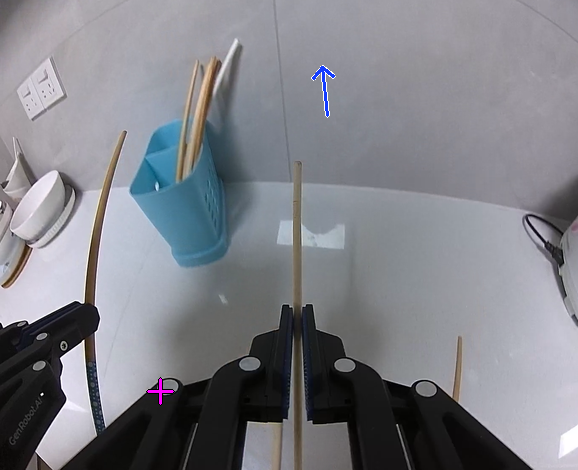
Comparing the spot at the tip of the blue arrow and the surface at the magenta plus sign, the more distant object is the spot at the tip of the blue arrow.
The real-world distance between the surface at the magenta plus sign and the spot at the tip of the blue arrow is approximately 12 in.
